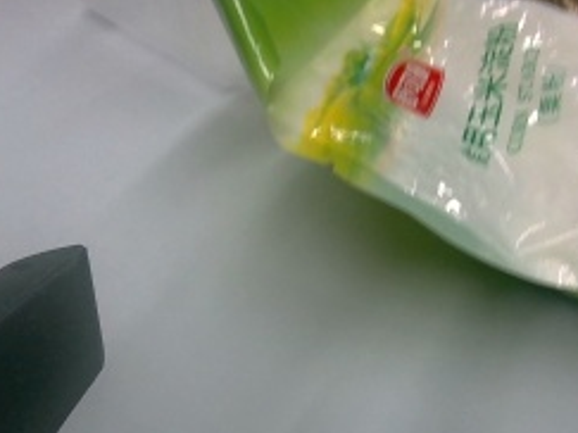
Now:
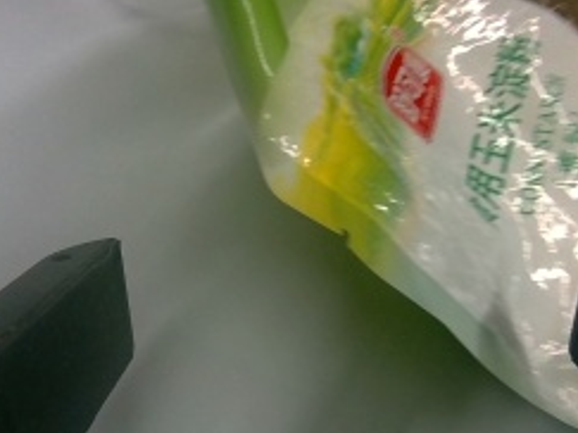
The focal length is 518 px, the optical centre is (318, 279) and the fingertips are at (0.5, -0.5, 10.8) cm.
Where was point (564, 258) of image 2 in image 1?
[545, 175]
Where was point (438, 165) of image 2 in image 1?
[435, 132]
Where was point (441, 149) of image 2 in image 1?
[438, 121]
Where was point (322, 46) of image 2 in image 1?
[333, 69]
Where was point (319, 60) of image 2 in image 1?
[330, 78]
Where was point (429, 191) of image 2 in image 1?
[424, 149]
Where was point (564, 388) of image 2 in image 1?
[542, 261]
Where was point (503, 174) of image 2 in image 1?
[495, 128]
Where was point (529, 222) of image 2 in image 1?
[514, 156]
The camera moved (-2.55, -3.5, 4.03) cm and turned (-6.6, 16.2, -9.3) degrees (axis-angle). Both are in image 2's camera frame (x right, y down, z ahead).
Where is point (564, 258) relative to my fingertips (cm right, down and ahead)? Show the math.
In image 1: (545, 175)
Lens distortion: small
Corrected for the turn = (545, 175) rotated by (6.6, -16.2, 9.3) degrees = (407, 147)
Parallax in x = 407 - 564 = -157 px
Pixels from centre = 407 - 318 = 89 px
Depth = (focal length · move right - pixels from centre · move ahead) / parallax = (518 · (-2.55) - 89 · 4.03) / (-157) = (-1320.9 - 358.67) / (-157) = -1679.57 / (-157) = 10.7 cm
Right of the camera = (x - centre x) · depth / focal length = (564 - 318) · 10.7 / 518 = 5.1 cm
Down from the camera = (y - centre y) · depth / focal length = (258 - 279) · 10.7 / 518 = -0.4 cm
Offset = (right, down, depth) - fingertips = (5.1, -0.4, 10.7) - (0.5, -0.5, 10.8) = (4.6, 0.1, -0.1) cm
Is that point where the fingertips would close? maybe
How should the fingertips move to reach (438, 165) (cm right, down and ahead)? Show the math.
In image 1: (435, 132)
Lens distortion: small
Corrected for the turn = (435, 132) rotated by (6.6, -16.2, 9.3) degrees = (316, 80)
Parallax in x = 316 - 438 = -122 px
Pixels from centre = 316 - 318 = -2 px
Depth = (focal length · move right - pixels from centre · move ahead) / parallax = (518 · (-2.55) - (-2) · 4.03) / (-122) = (-1320.9 - (-8.06)) / (-122) = -1312.84 / (-122) = 10.8 cm
Right of the camera = (x - centre x) · depth / focal length = (438 - 318) · 10.8 / 518 = 2.5 cm
Down from the camera = (y - centre y) · depth / focal length = (165 - 279) · 10.8 / 518 = -2.4 cm
Offset = (right, down, depth) - fingertips = (2.5, -2.4, 10.8) - (0.5, -0.5, 10.8) = (2.0, -1.9, 0.0) cm
Is that point where the fingertips would close? no
